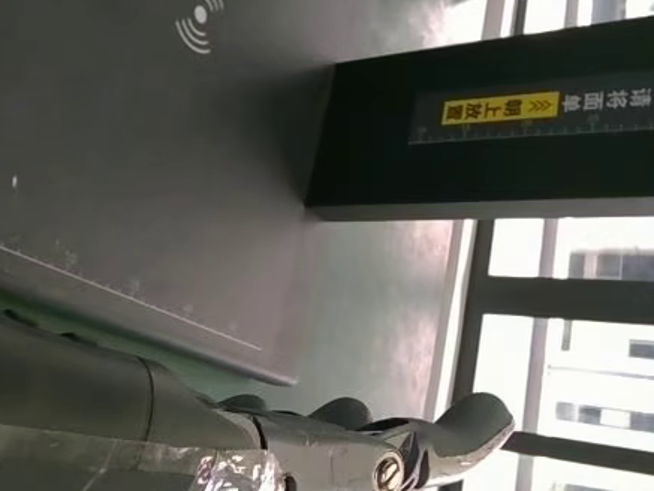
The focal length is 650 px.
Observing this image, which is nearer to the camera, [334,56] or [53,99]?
[53,99]

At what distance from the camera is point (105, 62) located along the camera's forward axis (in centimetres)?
38.9

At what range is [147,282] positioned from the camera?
41.8 cm

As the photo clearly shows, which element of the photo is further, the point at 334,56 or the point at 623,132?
the point at 334,56

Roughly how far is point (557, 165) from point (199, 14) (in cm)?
27.7

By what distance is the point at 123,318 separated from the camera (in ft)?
1.326

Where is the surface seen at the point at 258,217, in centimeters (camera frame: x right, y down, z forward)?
(-5.4, -2.2, 51.4)

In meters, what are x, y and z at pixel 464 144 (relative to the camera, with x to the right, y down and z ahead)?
(0.109, -0.079, 0.503)

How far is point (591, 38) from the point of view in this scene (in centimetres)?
47.5

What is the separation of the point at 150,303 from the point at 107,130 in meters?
0.112

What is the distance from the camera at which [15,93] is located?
339mm

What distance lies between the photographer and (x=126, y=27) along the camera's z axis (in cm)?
40.2

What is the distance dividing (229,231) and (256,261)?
41 millimetres

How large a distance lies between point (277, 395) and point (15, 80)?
0.331 meters

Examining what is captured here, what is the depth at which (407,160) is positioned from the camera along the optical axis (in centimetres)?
52.7

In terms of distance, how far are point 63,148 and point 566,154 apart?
1.091 feet

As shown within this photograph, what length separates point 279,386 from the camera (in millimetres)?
559

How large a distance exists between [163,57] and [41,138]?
0.111 metres

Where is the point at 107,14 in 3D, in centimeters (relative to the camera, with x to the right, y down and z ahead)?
(-13.2, -13.9, 38.9)

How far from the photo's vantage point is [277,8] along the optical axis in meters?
0.534

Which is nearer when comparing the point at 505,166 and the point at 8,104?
the point at 8,104
